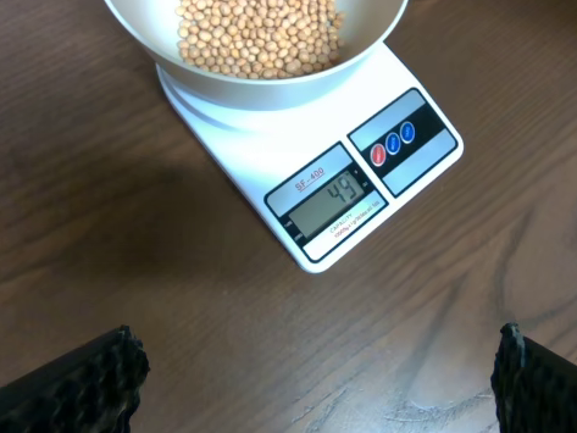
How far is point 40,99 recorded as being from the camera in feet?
0.955

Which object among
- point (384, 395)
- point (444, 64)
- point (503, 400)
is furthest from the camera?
point (444, 64)

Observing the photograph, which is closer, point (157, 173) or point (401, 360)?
point (401, 360)

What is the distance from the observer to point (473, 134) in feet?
0.998

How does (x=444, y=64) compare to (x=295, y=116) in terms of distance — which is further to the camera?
(x=444, y=64)

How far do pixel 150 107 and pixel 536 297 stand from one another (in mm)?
314

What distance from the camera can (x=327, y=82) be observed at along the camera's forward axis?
0.205 meters

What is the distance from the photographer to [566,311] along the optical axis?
0.900 ft

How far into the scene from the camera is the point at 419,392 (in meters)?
0.257

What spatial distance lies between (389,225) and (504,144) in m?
0.120

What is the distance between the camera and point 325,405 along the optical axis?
0.253 metres

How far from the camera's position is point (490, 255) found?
281mm

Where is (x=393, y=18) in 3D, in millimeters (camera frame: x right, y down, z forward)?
(55, -104, 204)

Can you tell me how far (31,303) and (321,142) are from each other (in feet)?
0.690

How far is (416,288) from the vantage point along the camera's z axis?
10.76 inches

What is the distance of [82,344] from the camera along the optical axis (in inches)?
10.01

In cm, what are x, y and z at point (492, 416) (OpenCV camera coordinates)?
(13.8, 13.6, 25.5)

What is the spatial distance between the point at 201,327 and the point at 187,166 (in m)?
0.111

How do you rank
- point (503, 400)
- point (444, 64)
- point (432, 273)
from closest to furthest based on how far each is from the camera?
point (503, 400) < point (432, 273) < point (444, 64)

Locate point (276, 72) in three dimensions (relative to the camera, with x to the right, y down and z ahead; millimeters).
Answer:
(-7, -93, 256)

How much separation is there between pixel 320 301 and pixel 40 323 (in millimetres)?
174

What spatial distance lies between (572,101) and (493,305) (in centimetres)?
19.4

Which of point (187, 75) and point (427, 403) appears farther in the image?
point (427, 403)
